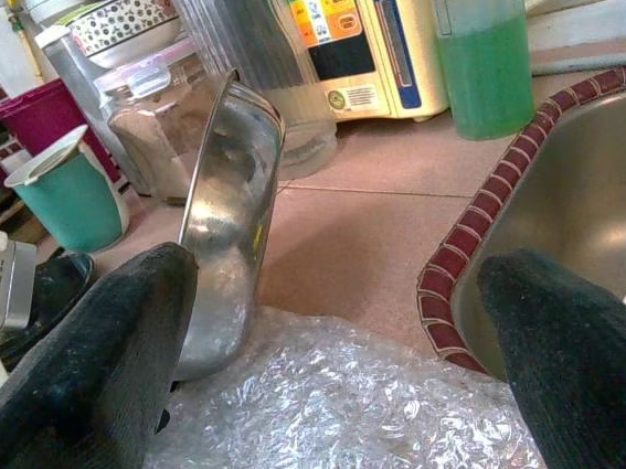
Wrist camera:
camera range to the spot at pixel (53, 281)	38.9 cm.
farthest of the spot at pixel (33, 9) and the spot at pixel (305, 233)	The spot at pixel (33, 9).
straight-line distance the spot at pixel (305, 233) to the spot at pixel (33, 9)	60.9 cm.
larger camera distance the spot at pixel (240, 362) or the spot at pixel (462, 82)	The spot at pixel (462, 82).
depth of the spot at pixel (539, 226)	34.0 cm.
depth to the spot at pixel (295, 234)	33.8 cm.
